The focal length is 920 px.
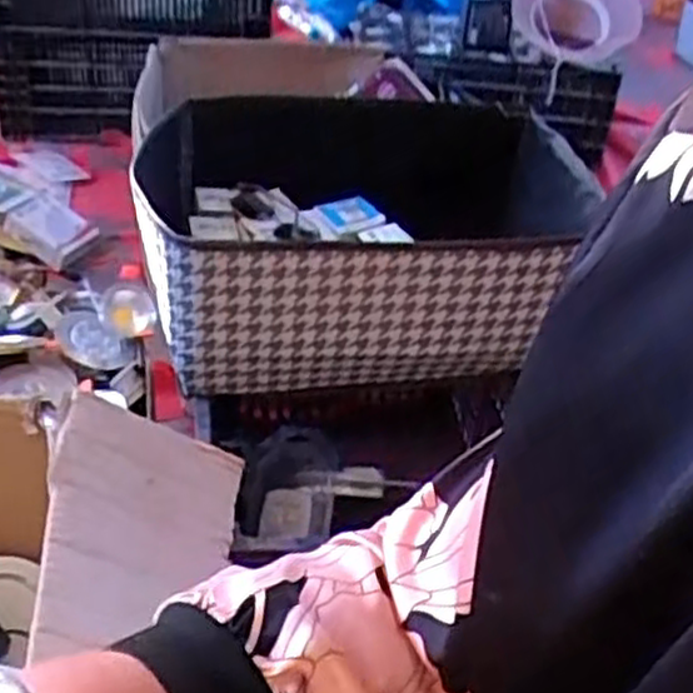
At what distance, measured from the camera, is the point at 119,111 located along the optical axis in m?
2.242

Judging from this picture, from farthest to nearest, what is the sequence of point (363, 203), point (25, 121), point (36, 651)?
point (25, 121), point (363, 203), point (36, 651)

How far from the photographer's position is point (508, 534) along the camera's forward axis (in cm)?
28.3

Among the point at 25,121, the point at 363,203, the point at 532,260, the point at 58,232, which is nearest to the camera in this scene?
the point at 532,260

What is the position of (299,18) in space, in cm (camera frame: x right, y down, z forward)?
(-13.9, -97.4, 272.8)

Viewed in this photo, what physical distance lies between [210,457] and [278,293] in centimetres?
16.2

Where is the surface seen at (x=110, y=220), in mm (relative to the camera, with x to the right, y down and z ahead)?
(-434, -231, 1687)

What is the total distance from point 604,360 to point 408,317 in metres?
0.580

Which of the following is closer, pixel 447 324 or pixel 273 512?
pixel 447 324

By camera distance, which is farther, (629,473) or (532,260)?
(532,260)

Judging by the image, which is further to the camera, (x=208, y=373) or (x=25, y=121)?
(x=25, y=121)

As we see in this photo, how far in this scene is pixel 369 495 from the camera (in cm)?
107.1

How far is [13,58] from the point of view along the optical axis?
7.234 ft

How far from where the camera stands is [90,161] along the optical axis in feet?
6.686

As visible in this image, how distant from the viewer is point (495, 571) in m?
0.286

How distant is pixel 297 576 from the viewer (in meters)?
0.337

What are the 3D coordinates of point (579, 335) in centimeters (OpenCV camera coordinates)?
(6.7, -0.3, 26.5)

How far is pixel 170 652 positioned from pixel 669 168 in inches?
8.29

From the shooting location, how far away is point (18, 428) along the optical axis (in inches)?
27.31

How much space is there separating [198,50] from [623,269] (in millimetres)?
1345

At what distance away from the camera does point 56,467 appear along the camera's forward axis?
0.631 m

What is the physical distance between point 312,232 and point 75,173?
3.611 ft

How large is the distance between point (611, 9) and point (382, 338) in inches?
64.87
